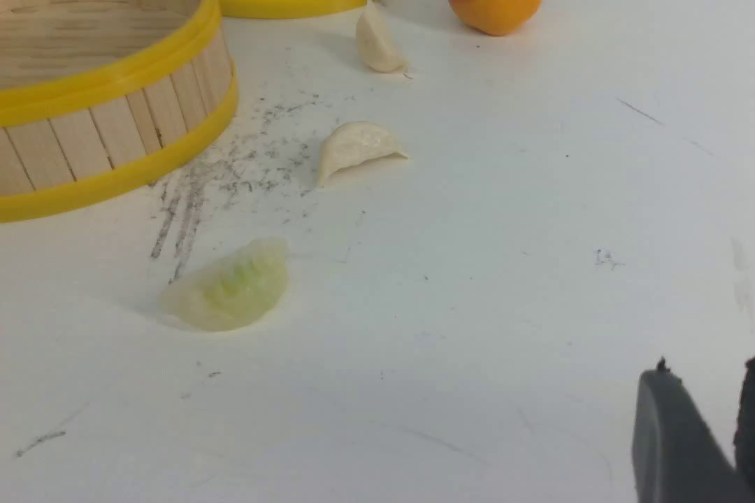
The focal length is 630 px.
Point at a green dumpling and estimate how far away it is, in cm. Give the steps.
Location: (231, 286)
Endpoints: (179, 319), (287, 264)
Size in pixels = sqrt((287 - 179)^2 + (319 - 264)^2) = 121 px
Physical size ≈ 5.2 cm
Distance from the camera = focal length * physical size / size in pixels = 630 * 5.2 / 121 = 27.1 cm
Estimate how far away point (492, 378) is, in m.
0.26
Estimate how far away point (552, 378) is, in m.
0.26
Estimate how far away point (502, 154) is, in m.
0.38
